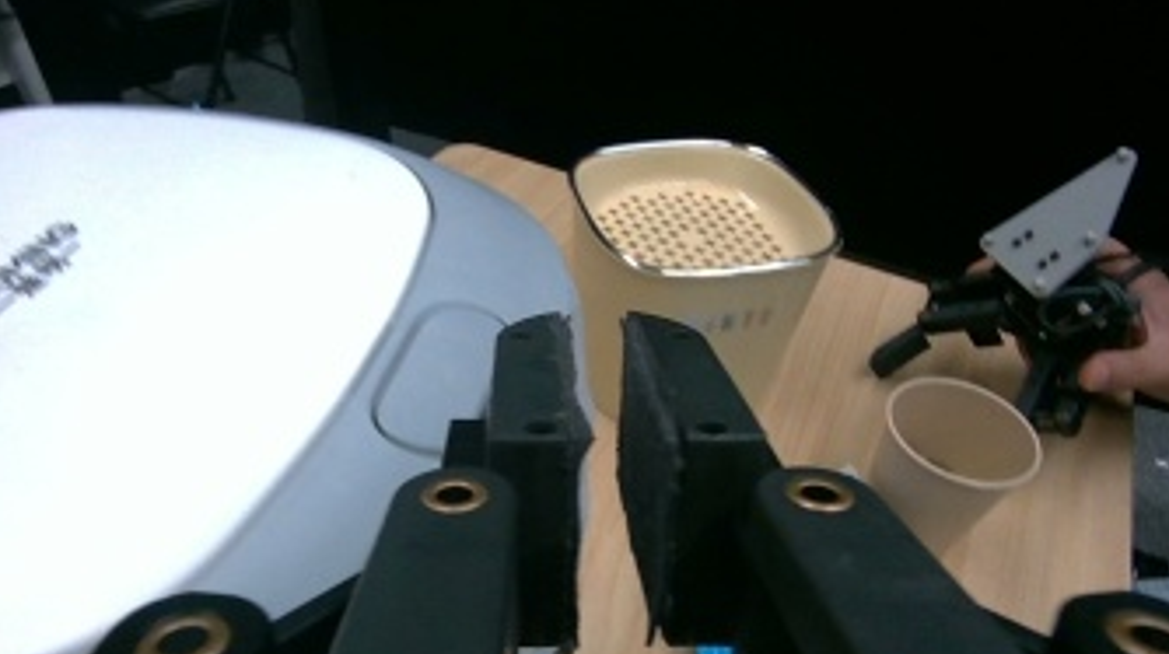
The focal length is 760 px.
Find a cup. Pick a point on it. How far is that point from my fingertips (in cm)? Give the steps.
Where the fingertips would meet: at (610, 412), depth ≈ 11.2 cm
Cup: at (971, 424), depth ≈ 40.8 cm
Forward = object depth − fingertip depth = 40.8 − 11.2 = 29.6 cm
Right of the fingertips ≈ 22.1 cm
Down from the fingertips ≈ 1.2 cm
Distance = √(forward² + right² + down²) = √(29.6² + 22.1² + 1.2²) = 37.0 cm
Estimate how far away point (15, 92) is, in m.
1.85
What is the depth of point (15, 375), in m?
0.14
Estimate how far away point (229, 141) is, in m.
0.20
